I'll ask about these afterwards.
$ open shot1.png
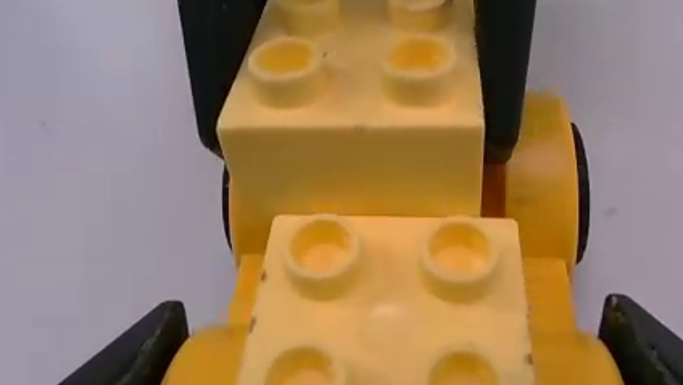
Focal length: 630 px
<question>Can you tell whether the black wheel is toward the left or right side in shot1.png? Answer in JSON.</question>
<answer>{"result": "right"}</answer>
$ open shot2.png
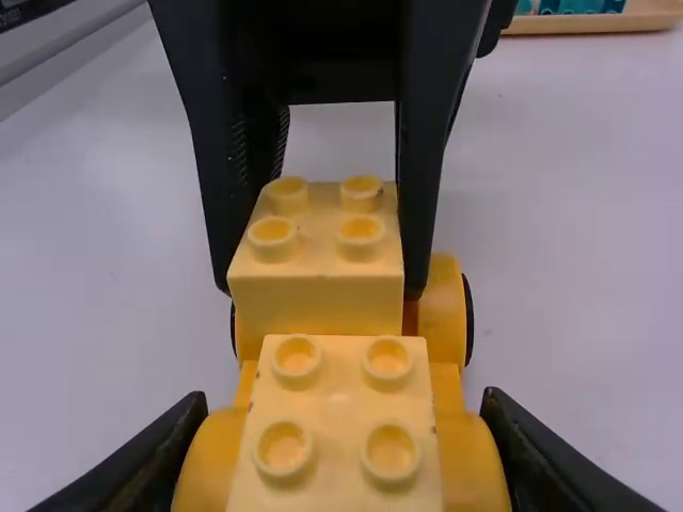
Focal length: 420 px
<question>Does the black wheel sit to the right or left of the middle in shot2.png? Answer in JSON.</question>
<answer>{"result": "right"}</answer>
